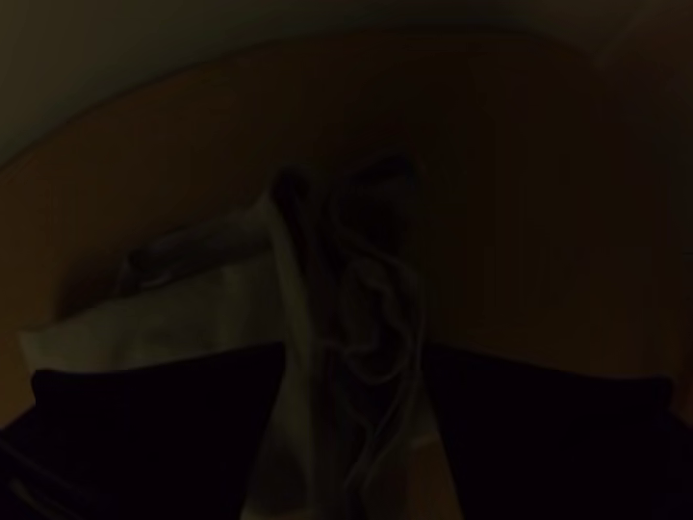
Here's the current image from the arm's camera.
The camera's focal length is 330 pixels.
[INFO] the spot at pixel <142, 95> z-depth: 24 cm
[INFO] camera range to the spot at pixel <493, 272>: 26 cm
[INFO] shallower of the spot at pixel <91, 314> and the spot at pixel <447, 119>: The spot at pixel <91, 314>
[INFO] front-most of the spot at pixel <507, 17>, the spot at pixel <137, 128>: The spot at pixel <137, 128>
[INFO] lens-to-spot at pixel <543, 172> distance: 30 cm
